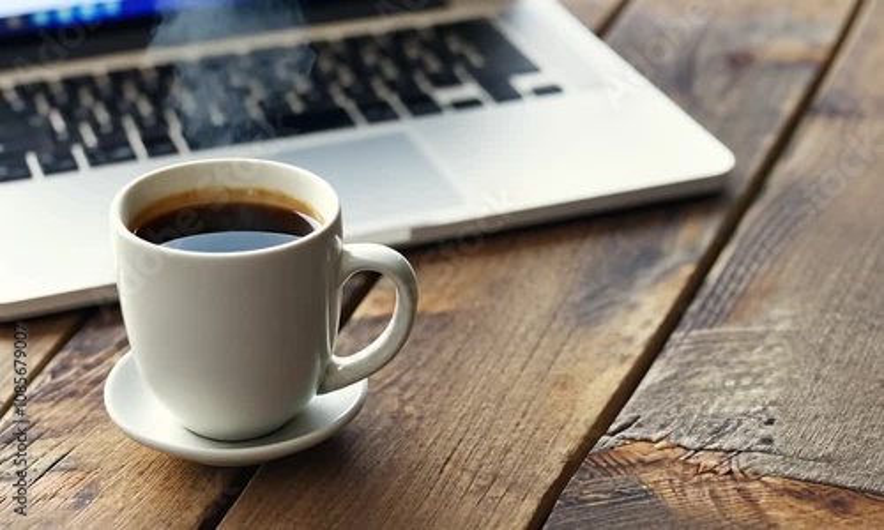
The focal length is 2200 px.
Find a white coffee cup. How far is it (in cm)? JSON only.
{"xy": [246, 304], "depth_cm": 75.8}
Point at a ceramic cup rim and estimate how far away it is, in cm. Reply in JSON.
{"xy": [232, 255], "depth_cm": 75.0}
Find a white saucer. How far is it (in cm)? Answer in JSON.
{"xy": [213, 451], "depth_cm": 78.3}
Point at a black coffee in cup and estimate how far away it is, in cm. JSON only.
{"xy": [225, 221], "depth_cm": 79.7}
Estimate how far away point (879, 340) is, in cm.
89.0
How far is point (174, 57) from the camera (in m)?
1.07
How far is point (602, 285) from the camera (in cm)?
92.6
